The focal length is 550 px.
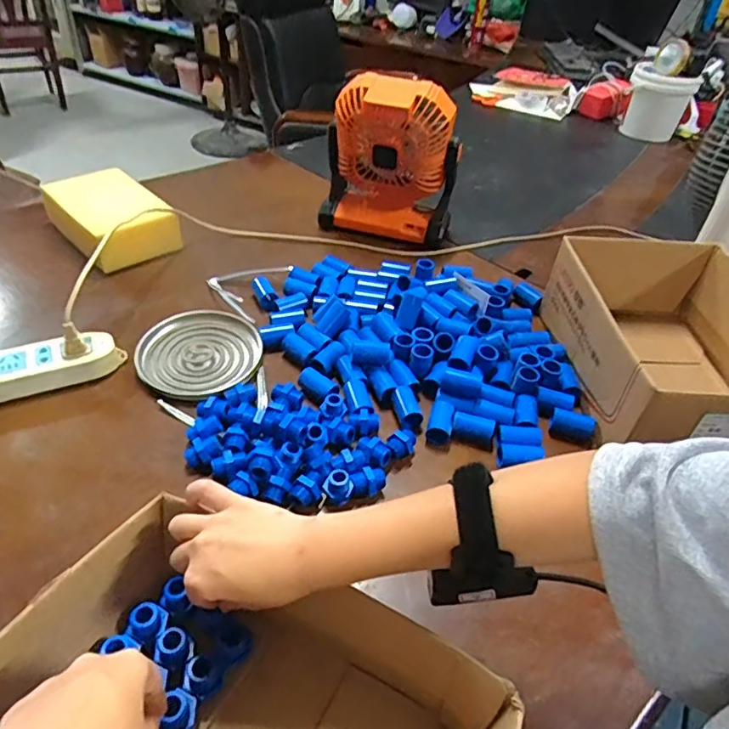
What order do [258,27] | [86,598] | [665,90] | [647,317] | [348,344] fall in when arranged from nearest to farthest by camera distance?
[86,598] → [348,344] → [647,317] → [665,90] → [258,27]

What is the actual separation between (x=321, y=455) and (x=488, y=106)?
1357 millimetres

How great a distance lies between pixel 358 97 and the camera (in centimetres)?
77.0

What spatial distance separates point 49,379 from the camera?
1.998ft

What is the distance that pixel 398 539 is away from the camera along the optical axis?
331 mm

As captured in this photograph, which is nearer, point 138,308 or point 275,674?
point 275,674

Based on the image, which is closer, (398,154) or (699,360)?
(699,360)

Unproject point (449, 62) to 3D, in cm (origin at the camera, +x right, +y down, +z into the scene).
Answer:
(37.2, -131.7, 239.9)

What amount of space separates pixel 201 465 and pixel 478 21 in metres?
2.29

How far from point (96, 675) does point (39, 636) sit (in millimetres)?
107

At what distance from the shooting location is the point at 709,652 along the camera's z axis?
0.29 meters

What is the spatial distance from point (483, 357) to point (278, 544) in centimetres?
38.6

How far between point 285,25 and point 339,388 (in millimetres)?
1371

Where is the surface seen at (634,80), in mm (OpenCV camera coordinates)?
(646, -681, 1318)

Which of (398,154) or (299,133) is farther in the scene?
(299,133)

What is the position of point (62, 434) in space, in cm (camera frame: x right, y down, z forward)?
(-31.6, 7.3, 57.5)

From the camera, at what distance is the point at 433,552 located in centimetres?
32.8

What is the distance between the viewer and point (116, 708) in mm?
267

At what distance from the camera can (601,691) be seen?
16.49 inches

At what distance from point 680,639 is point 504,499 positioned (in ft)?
0.38

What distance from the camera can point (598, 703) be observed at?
16.29 inches

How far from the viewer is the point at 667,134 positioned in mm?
1452

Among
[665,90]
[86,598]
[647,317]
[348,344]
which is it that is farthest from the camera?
[665,90]
